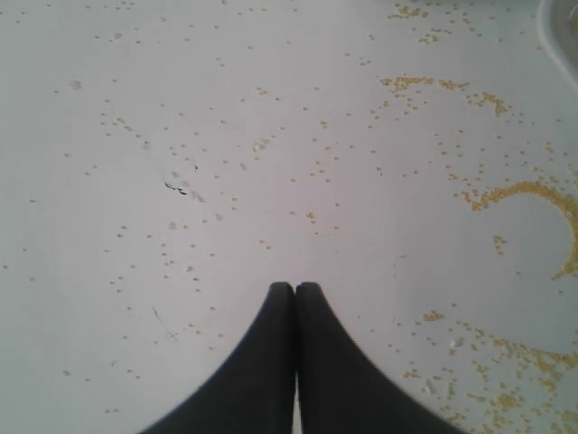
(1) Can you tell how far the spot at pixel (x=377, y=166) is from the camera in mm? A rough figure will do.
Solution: 241 millimetres
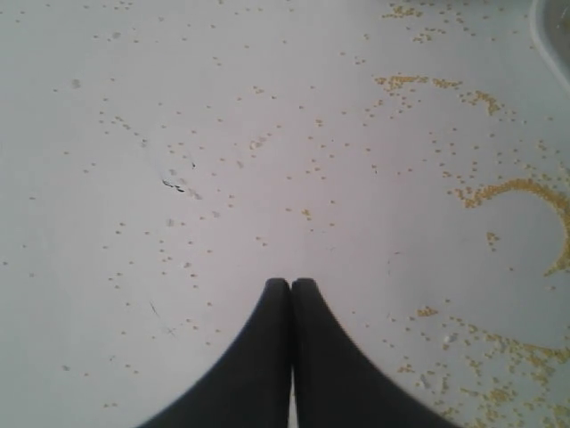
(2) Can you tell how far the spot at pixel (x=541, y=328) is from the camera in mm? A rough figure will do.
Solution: 224 millimetres
